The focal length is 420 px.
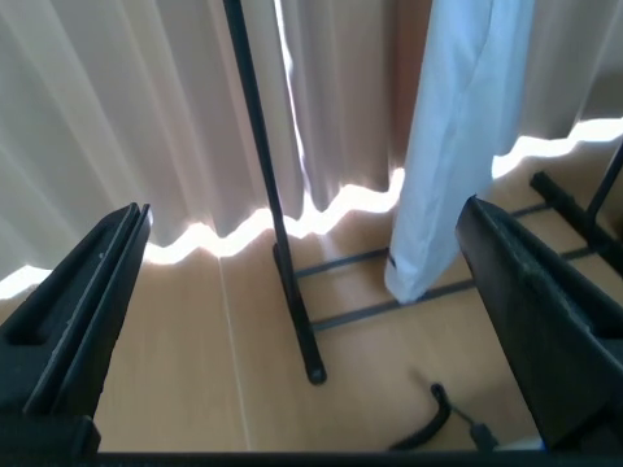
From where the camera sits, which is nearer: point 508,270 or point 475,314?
point 508,270

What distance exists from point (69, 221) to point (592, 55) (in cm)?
133.9

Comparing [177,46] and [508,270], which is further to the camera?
[177,46]

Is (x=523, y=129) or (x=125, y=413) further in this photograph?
(x=523, y=129)

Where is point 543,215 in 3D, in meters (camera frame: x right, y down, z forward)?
(0.580, -0.044, 1.137)

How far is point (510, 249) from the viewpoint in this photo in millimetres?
134

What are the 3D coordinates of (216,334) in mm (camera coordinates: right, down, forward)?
(-232, 240, 1001)

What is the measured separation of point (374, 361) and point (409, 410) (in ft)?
0.389

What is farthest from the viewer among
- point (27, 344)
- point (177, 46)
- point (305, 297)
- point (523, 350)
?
point (305, 297)

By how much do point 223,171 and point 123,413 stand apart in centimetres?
60.2

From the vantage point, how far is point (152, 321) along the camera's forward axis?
103.9 centimetres

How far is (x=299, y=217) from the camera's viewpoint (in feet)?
3.874

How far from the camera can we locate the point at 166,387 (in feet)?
3.042

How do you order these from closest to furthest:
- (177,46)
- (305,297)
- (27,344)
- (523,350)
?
(27,344), (523,350), (177,46), (305,297)

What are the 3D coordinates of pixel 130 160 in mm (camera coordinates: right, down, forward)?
(-421, -170, 948)

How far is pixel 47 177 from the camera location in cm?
91.4

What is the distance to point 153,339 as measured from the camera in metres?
1.007

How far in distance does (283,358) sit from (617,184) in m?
0.912

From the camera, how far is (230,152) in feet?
3.368

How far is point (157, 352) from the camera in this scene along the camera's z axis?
983 mm

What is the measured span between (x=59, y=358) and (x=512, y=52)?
1.741 feet

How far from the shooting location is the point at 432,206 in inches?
23.67

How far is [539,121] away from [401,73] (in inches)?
18.52
